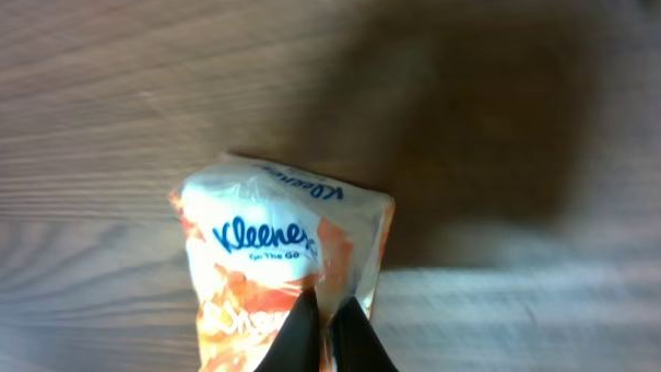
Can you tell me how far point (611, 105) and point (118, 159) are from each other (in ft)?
0.476

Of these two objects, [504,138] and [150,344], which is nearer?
[504,138]

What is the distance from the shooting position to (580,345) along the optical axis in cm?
9.2

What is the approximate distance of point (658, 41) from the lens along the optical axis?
0.062 metres

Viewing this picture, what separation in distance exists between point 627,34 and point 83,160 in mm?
167

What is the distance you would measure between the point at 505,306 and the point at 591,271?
23mm

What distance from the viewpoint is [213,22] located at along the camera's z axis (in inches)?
3.62

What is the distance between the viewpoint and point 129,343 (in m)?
0.187

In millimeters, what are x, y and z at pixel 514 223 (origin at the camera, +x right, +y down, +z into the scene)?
(45, 9, 85)

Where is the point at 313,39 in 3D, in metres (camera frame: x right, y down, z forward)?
(-0.004, -0.035, 0.084)

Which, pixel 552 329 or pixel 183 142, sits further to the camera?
pixel 183 142

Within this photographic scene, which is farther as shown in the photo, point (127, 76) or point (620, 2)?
point (127, 76)

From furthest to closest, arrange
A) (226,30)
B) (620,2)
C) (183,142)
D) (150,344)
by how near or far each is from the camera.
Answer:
(150,344) > (183,142) > (226,30) > (620,2)

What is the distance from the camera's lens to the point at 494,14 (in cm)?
6.9

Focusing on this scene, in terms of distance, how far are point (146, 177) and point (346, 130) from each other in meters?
0.079

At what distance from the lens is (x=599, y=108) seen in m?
0.069

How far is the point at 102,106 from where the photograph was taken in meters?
0.120

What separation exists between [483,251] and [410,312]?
0.032 metres

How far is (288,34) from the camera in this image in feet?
0.282

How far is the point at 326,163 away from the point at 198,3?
5.3cm

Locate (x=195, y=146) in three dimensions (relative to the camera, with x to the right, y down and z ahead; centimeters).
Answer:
(-4.3, -1.3, 11.2)

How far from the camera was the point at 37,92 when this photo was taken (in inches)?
5.08

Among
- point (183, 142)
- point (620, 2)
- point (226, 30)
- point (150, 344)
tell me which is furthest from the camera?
point (150, 344)
